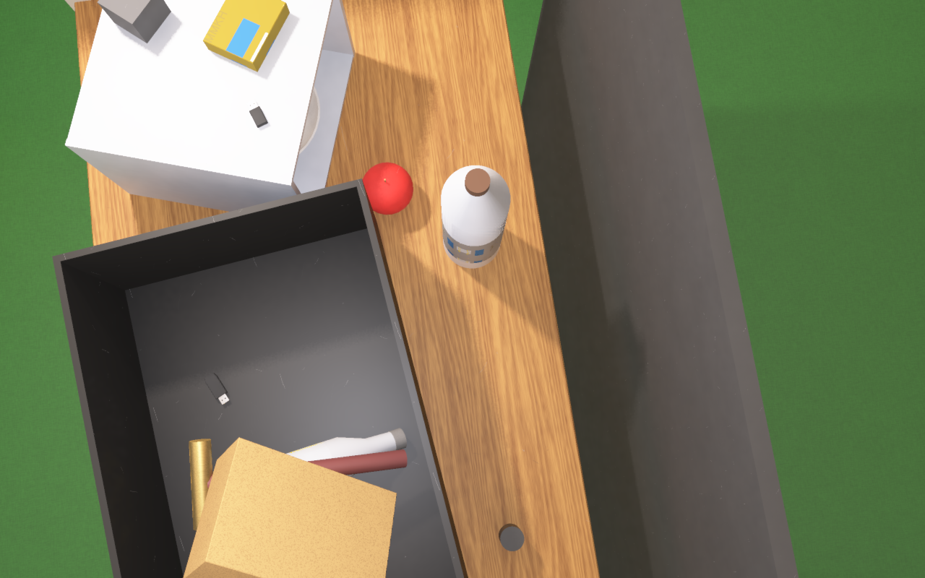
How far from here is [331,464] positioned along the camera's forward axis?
3.750ft

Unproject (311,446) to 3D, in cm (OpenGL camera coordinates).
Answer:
(-20.8, -21.7, -118.5)

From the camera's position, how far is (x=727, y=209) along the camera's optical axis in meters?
2.240

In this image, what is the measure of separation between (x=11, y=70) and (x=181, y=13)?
142.2cm

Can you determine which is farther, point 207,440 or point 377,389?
point 377,389

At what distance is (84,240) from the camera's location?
2207mm

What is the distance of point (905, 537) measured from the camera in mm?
2104

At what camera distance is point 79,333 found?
1085 millimetres

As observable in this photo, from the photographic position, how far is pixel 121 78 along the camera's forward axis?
1123 mm

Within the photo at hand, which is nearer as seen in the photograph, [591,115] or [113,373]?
[113,373]

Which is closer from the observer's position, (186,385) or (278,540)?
(278,540)

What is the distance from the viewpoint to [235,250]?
124.6 centimetres

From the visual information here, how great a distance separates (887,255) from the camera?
2.224m

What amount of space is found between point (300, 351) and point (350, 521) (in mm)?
328

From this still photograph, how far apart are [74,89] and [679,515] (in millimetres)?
1911

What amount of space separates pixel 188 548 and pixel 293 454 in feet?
0.757

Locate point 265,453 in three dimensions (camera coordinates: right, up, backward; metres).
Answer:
(-0.233, -0.194, -1.021)
